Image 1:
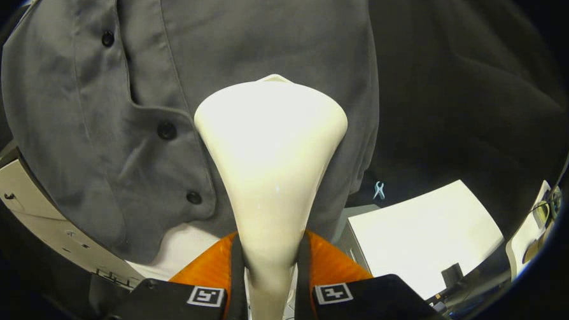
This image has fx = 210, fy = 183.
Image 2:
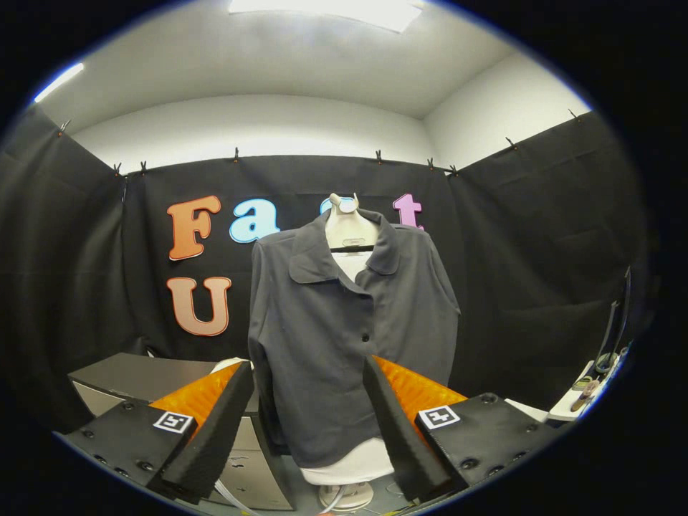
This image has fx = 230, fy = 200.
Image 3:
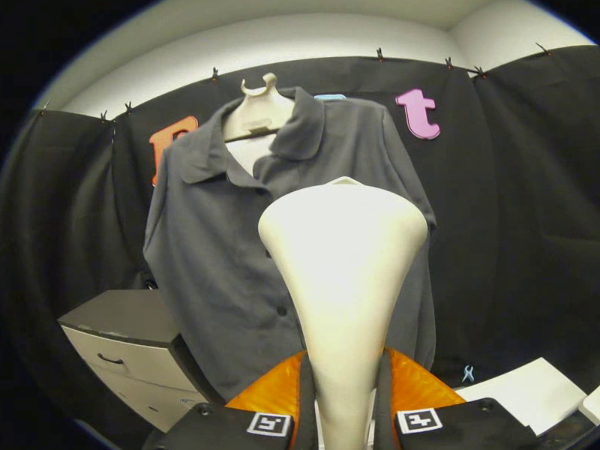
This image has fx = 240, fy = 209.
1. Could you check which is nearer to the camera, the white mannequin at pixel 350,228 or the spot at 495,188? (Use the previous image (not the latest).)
The white mannequin at pixel 350,228 is the nearer one.
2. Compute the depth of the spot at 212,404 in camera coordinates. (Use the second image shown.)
The depth is 7.5cm.
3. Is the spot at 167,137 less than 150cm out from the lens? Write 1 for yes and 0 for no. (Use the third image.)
1
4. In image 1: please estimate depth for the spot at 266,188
Around 11.9cm.
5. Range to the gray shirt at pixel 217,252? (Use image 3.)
35.2cm.
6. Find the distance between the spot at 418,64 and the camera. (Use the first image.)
71.9cm from the camera.
